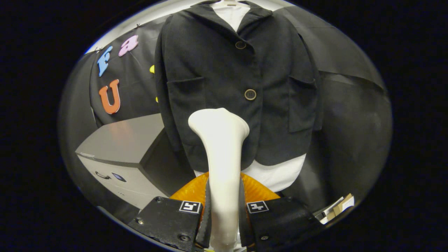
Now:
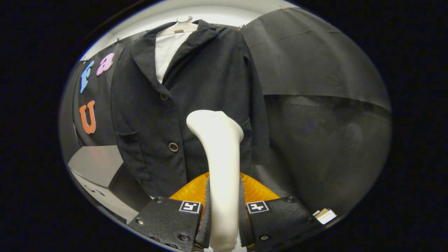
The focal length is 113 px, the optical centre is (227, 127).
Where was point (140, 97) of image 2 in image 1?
[214, 43]
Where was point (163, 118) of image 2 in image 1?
[243, 63]
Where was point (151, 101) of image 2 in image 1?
[228, 47]
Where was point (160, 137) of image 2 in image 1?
[237, 83]
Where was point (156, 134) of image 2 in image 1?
[233, 79]
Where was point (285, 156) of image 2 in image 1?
[325, 132]
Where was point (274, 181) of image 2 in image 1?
[311, 159]
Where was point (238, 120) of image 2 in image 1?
[306, 78]
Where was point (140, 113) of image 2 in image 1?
[212, 57]
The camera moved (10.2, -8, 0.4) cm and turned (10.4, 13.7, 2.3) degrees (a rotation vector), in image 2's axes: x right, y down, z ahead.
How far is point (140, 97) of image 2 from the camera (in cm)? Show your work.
In image 1: (214, 43)
Lens distortion: too large to triangulate
Depth ≈ 16.5 cm
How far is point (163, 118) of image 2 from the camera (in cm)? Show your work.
In image 1: (243, 63)
Lens distortion: too large to triangulate
Depth ≈ 18.9 cm
